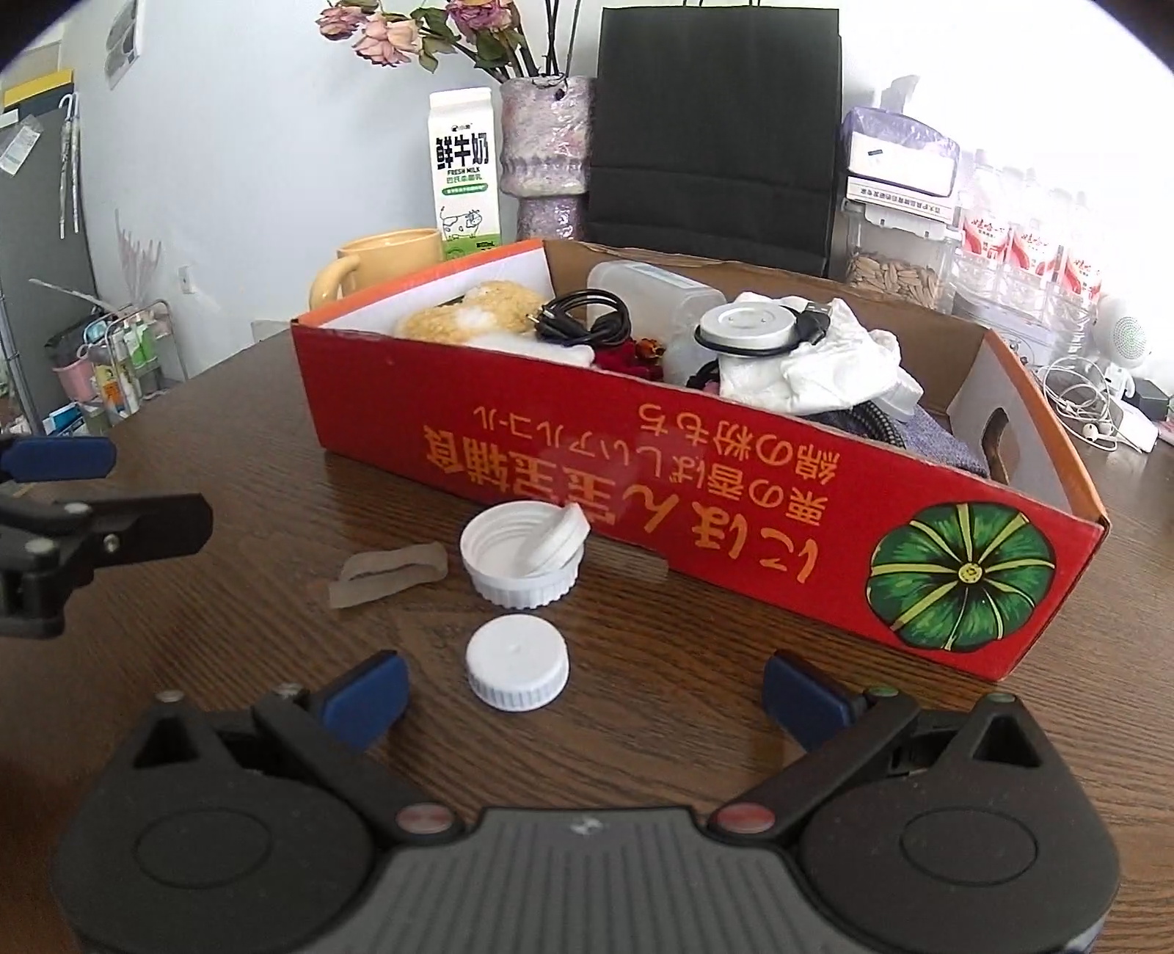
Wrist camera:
From the image, the width of the round white lid at pixel (515, 660) is estimated at 2.9 cm.
Measured from the camera, the cardboard box at pixel (935, 561) is 13.4 cm away.
Looking through the camera, the round white lid at pixel (515, 660) is about 14.9 cm away.
distance from the round white lid at pixel (515, 660) to the yellow plush toy at pixel (495, 306) is roughly 19.1 cm
In this image, the depth of the yellow plush toy at pixel (495, 306) is roughly 26.2 cm.
